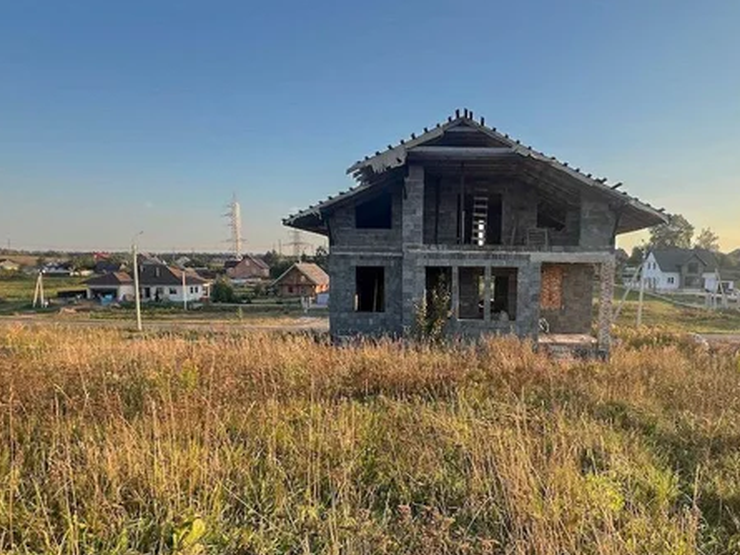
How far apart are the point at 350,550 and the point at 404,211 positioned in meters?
12.5

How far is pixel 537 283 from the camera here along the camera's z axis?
14677 millimetres

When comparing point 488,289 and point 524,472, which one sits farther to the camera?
point 488,289

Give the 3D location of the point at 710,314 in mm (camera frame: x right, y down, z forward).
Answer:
(28884, 3062, 38536)

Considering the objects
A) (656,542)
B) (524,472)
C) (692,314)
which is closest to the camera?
(656,542)

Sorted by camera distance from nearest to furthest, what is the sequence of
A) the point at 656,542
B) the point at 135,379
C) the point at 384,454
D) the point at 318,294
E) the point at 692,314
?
the point at 656,542
the point at 384,454
the point at 135,379
the point at 692,314
the point at 318,294

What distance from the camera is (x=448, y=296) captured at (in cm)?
1570

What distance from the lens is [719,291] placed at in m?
59.7

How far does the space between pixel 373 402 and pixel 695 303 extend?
195 feet

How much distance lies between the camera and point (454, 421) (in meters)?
5.59

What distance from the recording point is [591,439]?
5094 mm

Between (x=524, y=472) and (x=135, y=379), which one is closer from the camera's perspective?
(x=524, y=472)

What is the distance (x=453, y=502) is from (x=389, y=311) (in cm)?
1189

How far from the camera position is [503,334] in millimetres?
14168

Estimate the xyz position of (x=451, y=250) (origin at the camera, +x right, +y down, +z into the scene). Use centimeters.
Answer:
(251, -75, 1488)

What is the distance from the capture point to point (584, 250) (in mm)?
14436

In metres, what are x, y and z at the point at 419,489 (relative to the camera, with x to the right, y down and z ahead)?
(0.45, 1.84, 4.21)

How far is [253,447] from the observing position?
202 inches

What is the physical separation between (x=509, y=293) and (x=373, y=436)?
41.7 ft

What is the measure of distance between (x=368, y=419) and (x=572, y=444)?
2.33 meters

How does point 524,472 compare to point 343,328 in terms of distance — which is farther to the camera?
point 343,328

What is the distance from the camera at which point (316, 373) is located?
7719 millimetres

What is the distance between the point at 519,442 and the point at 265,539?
2460 mm
